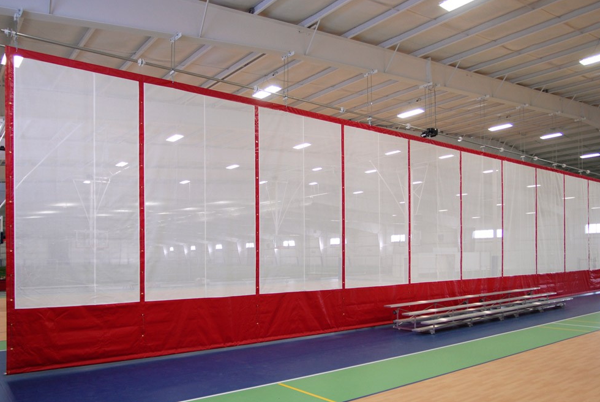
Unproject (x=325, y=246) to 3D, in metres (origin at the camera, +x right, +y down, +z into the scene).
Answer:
(0.54, 0.97, 10.04)

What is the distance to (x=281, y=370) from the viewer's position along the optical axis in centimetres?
667

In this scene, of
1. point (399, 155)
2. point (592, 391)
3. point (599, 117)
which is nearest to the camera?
point (592, 391)

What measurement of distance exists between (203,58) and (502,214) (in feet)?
33.1

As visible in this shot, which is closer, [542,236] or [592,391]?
[592,391]

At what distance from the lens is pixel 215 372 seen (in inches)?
257

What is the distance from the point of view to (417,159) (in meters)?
12.2

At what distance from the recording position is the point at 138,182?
25.2 feet

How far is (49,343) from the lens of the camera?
6.68m

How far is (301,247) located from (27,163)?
16.7 feet

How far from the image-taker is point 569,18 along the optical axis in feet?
31.8

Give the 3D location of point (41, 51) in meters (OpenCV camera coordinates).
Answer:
(-5.48, -3.17, 10.15)

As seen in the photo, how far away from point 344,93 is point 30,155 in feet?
30.0

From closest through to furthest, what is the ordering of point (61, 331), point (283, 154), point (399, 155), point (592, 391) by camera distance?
point (592, 391)
point (61, 331)
point (283, 154)
point (399, 155)

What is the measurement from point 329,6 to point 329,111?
7012 millimetres

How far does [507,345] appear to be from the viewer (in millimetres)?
8486

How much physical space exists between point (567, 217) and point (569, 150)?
5.56 m

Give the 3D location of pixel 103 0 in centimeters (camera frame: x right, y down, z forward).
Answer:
(-310, -314, 754)

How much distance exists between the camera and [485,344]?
28.3ft

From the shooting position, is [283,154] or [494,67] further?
[494,67]

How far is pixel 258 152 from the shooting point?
30.1 feet

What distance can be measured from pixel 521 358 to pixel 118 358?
6.27 meters

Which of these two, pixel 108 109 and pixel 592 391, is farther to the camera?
pixel 108 109
